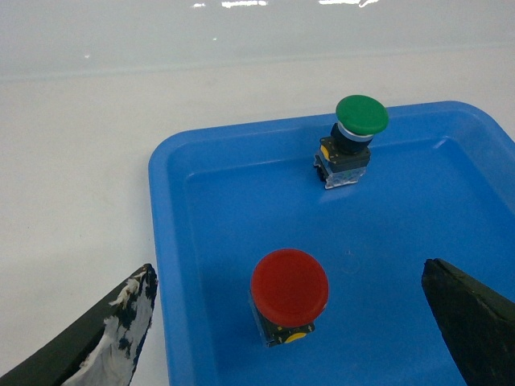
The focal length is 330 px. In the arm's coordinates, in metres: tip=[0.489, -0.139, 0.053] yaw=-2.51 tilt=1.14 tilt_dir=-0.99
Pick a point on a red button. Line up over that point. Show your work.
Red button: at (290, 286)
Spot straight below the gripper: (273, 323)
Gap right in the image ≈ 0.008 m
Gap up in the image ≈ 0.016 m
Image right, in the arm's axes = (cos(yaw), sin(yaw)) = (cos(-2.51), sin(-2.51)) = (-0.807, -0.590)
Image up, in the arm's axes = (-sin(yaw), cos(yaw)) = (0.590, -0.807)
Move = gap right · image right + gap up · image up = 0.008 · (-0.807, -0.590) + 0.016 · (0.590, -0.807) = (0.003, -0.018) m
New position = tip + move = (0.489, -0.139) + (0.003, -0.018) = (0.492, -0.157) m
Length of the move = √(0.003² + (-0.018)²) = 0.018 m
Already lined up (within 0.02 m)? 0.018 < 0.02, so yes
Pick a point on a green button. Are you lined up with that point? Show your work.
Green button: at (360, 117)
Spot straight below the gripper: (273, 323)
Gap right in the image ≈ 0.065 m
Gap up in the image ≈ 0.140 m
Image right, in the arm's axes = (cos(yaw), sin(yaw)) = (cos(-2.51), sin(-2.51)) = (-0.807, -0.590)
Image up, in the arm's axes = (-sin(yaw), cos(yaw)) = (0.590, -0.807)
Move = gap right · image right + gap up · image up = 0.065 · (-0.807, -0.590) + 0.140 · (0.590, -0.807) = (0.030, -0.151) m
New position = tip + move = (0.489, -0.139) + (0.030, -0.151) = (0.519, -0.290) m
Length of the move = √(0.030² + (-0.151)²) = 0.154 m
Lined up (within 0.02 m)? 0.154 ≥ 0.02, so no
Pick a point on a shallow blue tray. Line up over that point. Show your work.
Shallow blue tray: at (201, 241)
Spot straight below the gripper: (273, 323)
Gap right in the image ≈ -0.045 m
Gap up in the image ≈ 0.077 m
Image right, in the arm's axes = (cos(yaw), sin(yaw)) = (cos(-2.51), sin(-2.51)) = (-0.807, -0.590)
Image up, in the arm's axes = (-sin(yaw), cos(yaw)) = (0.590, -0.807)
Move = gap right · image right + gap up · image up = -0.045 · (-0.807, -0.590) + 0.077 · (0.590, -0.807) = (0.082, -0.036) m
New position = tip + move = (0.489, -0.139) + (0.082, -0.036) = (0.571, -0.175) m
Length of the move = √(0.082² + (-0.036)²) = 0.090 m
Already lined up (within 0.02 m)? 0.090 ≥ 0.02, so no
